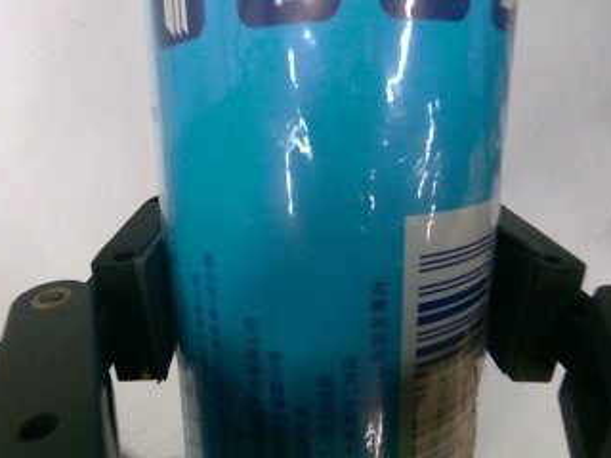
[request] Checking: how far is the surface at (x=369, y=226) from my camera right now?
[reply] 0.061 m
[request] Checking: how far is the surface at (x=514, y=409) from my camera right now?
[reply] 0.219 m
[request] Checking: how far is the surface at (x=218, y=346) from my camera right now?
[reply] 0.070 m
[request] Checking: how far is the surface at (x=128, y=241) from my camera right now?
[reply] 0.081 m
